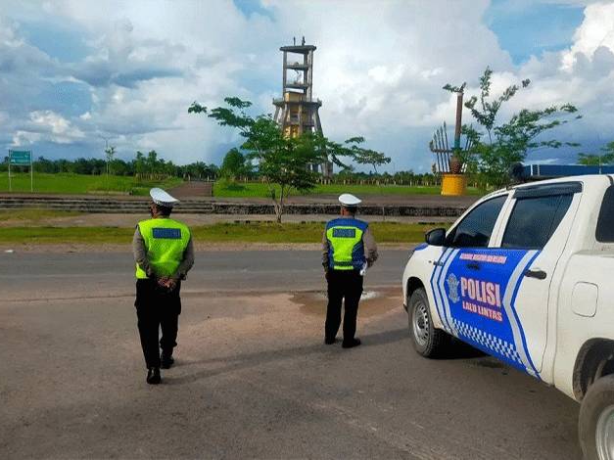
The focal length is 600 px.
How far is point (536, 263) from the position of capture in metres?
4.03

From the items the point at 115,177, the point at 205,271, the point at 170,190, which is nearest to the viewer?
the point at 205,271

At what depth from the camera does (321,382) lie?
5.42m

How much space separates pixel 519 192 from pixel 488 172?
16.3 metres

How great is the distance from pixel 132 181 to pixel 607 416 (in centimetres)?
7413

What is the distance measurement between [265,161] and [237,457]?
70.8 feet

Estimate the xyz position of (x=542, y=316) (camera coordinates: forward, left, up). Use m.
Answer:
(3.90, -1.51, -0.56)

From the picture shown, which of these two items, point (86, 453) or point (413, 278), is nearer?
point (86, 453)

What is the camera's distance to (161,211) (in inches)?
213

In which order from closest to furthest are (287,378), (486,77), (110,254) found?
(287,378) → (110,254) → (486,77)

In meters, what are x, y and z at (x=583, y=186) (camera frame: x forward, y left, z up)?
(4.06, -1.85, 0.29)

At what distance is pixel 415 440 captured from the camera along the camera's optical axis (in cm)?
413

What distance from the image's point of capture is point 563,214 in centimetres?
410

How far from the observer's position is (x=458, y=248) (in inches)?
213

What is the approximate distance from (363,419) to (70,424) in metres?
2.16

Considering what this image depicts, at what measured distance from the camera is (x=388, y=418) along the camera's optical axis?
4.53 metres

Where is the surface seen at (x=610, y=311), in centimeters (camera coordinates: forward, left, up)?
(327, -163, -44)

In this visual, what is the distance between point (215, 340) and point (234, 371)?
4.11 feet

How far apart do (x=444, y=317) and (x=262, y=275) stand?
7163mm

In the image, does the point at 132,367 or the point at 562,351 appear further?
the point at 132,367

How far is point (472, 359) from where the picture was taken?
6.12m

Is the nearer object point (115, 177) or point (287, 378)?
point (287, 378)

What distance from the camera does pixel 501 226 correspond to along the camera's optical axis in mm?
4848
